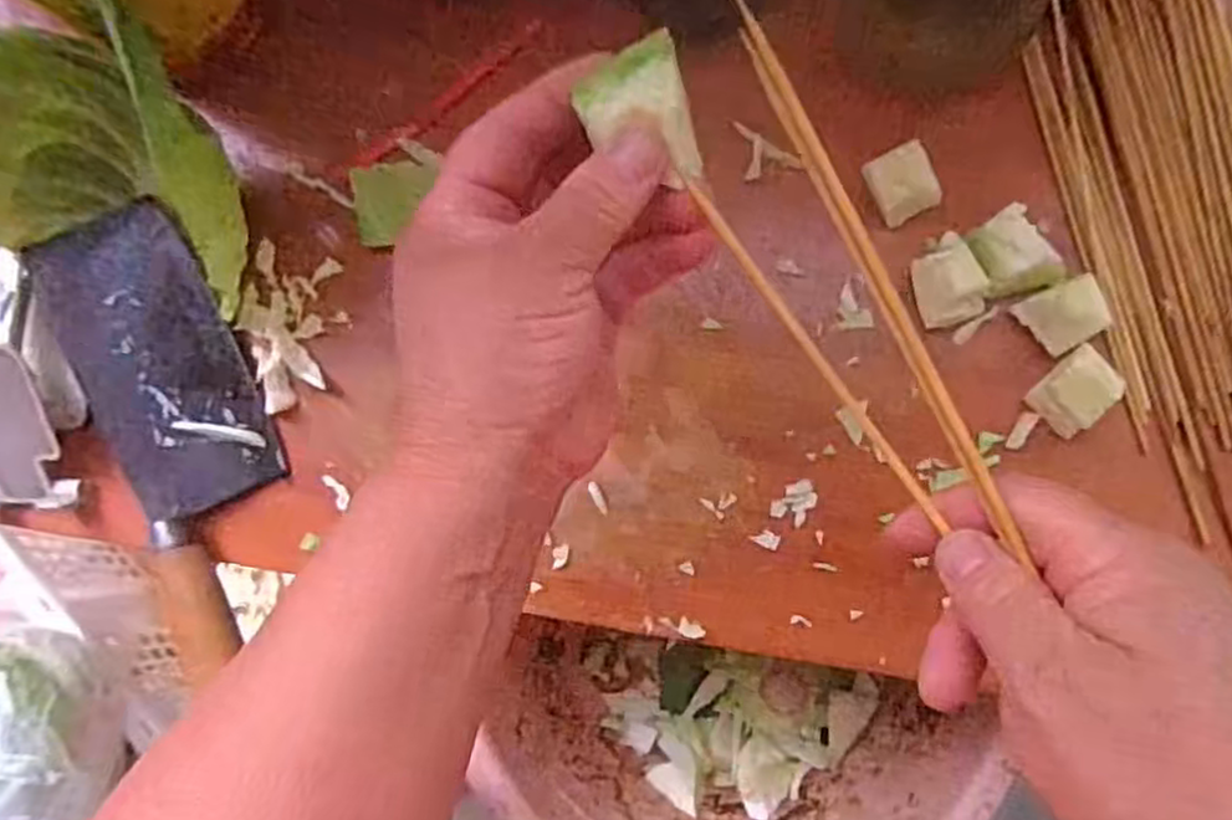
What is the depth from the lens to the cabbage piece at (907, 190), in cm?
44.4
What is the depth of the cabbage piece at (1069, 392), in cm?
43.0
